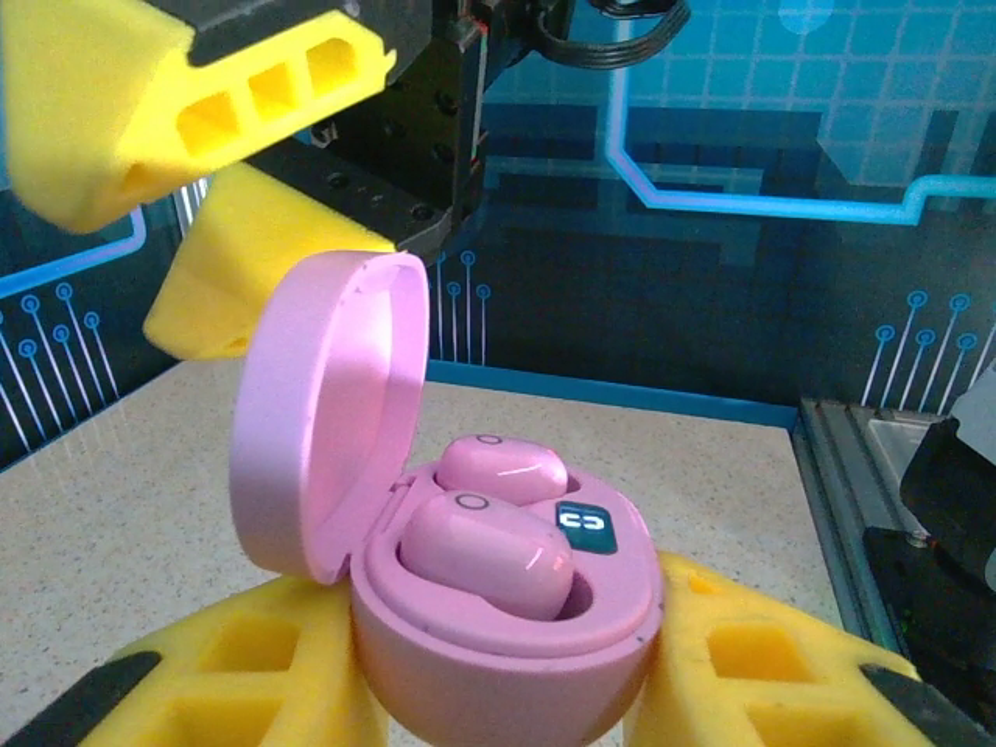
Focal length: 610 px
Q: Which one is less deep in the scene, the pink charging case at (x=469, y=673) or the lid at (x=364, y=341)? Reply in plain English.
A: Checking the pink charging case at (x=469, y=673) against the lid at (x=364, y=341), the one with less depth is the pink charging case.
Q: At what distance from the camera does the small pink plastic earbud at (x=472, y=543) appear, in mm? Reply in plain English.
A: Measured from the camera, the small pink plastic earbud at (x=472, y=543) is 67 mm away.
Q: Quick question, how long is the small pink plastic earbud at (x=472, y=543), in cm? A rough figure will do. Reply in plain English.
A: From one end to the other, the small pink plastic earbud at (x=472, y=543) is roughly 2 cm.
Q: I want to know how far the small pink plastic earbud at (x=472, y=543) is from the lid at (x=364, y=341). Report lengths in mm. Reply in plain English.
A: The actual distance between the small pink plastic earbud at (x=472, y=543) and the lid at (x=364, y=341) is close to 37 mm.
